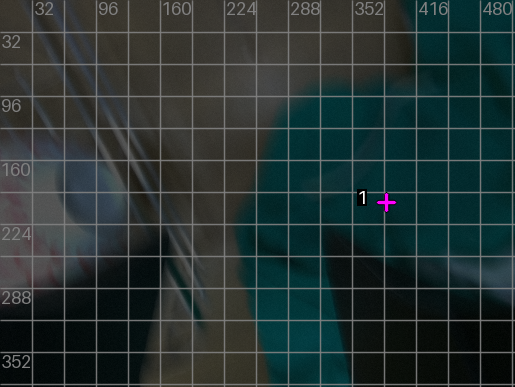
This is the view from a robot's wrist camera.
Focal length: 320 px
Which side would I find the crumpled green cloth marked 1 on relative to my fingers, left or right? Right
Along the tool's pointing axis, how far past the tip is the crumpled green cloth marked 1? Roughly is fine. 3in
